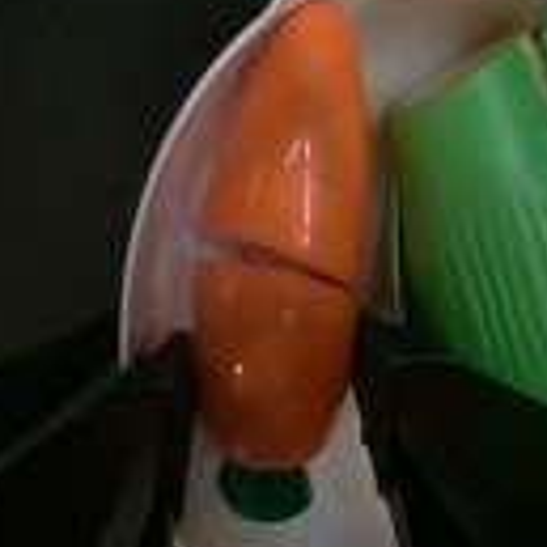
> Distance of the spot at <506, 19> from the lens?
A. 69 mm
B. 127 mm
B
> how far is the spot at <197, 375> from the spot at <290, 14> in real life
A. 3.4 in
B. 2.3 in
B
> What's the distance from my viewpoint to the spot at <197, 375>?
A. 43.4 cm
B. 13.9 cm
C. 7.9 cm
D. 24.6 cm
B
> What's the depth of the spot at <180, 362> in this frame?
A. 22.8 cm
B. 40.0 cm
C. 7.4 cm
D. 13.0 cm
D
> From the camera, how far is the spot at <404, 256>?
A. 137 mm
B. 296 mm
A
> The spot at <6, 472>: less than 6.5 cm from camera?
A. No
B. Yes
A
